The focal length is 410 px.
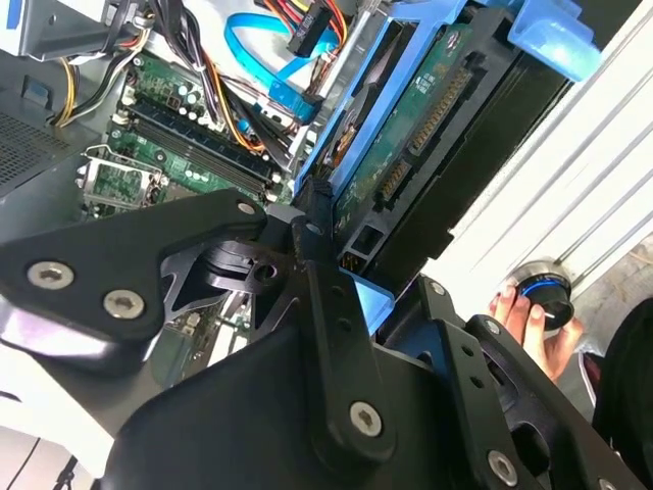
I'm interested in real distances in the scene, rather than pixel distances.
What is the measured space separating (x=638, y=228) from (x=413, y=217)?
44.8 centimetres

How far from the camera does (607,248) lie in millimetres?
446

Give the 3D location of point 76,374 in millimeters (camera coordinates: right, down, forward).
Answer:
(-39, 20, 62)

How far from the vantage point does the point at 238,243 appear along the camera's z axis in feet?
0.334

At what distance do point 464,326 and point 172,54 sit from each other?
0.341 m

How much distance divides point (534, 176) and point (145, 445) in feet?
1.430

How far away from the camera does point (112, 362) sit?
6.3cm

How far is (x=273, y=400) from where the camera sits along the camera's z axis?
66mm

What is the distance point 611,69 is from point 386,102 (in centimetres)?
34.0

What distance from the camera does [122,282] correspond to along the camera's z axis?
69 mm

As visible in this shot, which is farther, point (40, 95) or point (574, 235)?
point (574, 235)

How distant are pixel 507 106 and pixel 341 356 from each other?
2.82 inches

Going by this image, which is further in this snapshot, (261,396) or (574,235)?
(574,235)

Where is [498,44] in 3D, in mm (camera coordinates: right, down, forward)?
(40, -46, 93)

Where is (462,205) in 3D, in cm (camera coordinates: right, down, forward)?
(3.8, -1.0, 11.0)

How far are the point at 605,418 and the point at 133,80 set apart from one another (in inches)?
29.32

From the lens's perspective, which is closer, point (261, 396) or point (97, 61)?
point (261, 396)

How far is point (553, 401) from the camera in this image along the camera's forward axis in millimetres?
95

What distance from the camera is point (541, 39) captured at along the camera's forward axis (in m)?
0.086

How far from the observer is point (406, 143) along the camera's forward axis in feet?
0.359

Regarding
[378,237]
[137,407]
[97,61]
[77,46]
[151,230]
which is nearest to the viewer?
[137,407]

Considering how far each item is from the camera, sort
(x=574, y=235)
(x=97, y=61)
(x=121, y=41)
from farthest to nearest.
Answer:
(x=574, y=235)
(x=97, y=61)
(x=121, y=41)

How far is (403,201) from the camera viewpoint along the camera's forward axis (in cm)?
11.2
